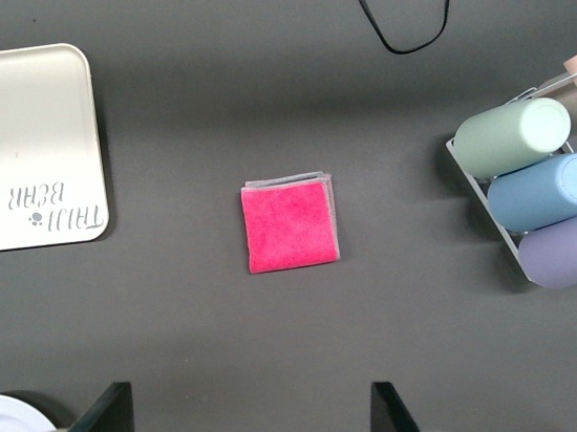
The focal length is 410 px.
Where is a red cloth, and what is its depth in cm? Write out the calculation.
Position in the image: (290, 212)
Edges: (284, 177), (295, 267)
Size in pixels = sqrt((295 - 284)^2 + (267 - 177)^2) = 91 px
Physical size: about 12.1 cm
Depth = focal length * physical size / size in pixels = 410 * 12.1 / 91 = 54.5 cm
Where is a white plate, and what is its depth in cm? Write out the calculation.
Position in the image: (19, 178)
Edges: (0, 53), (21, 247)
Size in pixels = sqrt((21 - 0)^2 + (247 - 53)^2) = 195 px
Physical size: about 26.9 cm
Depth = focal length * physical size / size in pixels = 410 * 26.9 / 195 = 56.6 cm
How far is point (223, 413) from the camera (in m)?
0.573
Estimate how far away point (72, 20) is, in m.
0.553
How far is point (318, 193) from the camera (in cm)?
53.6
